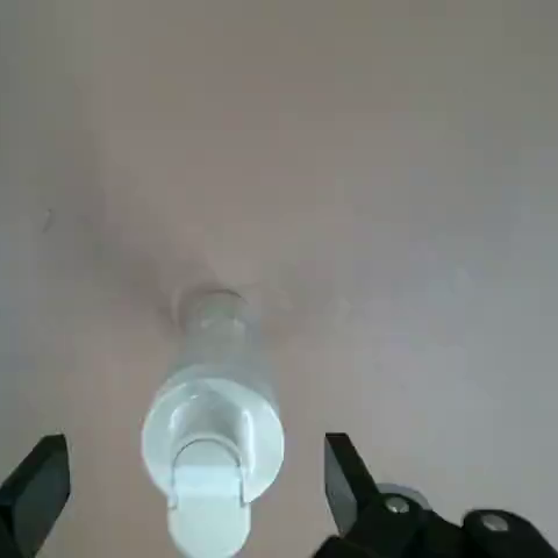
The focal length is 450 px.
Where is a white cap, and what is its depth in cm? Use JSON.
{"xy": [208, 517], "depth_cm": 15.6}
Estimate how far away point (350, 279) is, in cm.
39.5
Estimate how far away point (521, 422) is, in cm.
41.1
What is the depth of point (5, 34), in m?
0.371
